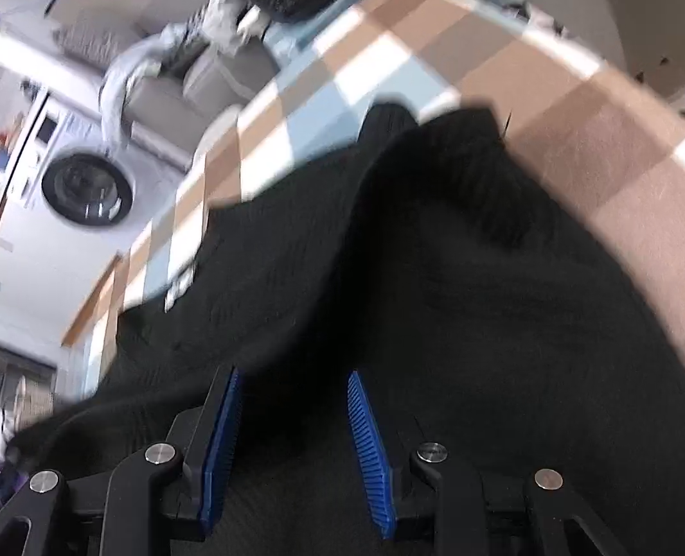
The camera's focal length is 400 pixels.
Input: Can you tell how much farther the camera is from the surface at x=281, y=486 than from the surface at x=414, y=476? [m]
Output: 0.10 meters
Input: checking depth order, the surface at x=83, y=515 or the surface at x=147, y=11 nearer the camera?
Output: the surface at x=83, y=515
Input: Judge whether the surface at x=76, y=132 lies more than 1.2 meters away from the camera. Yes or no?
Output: yes
